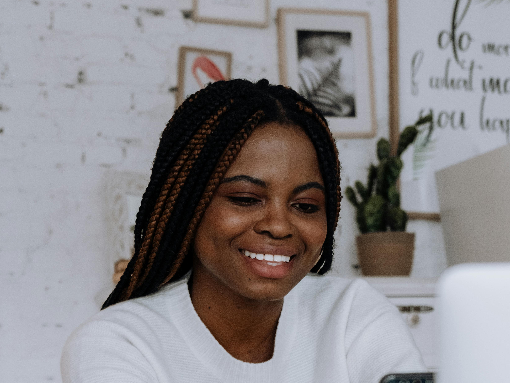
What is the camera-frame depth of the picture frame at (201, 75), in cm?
253.1
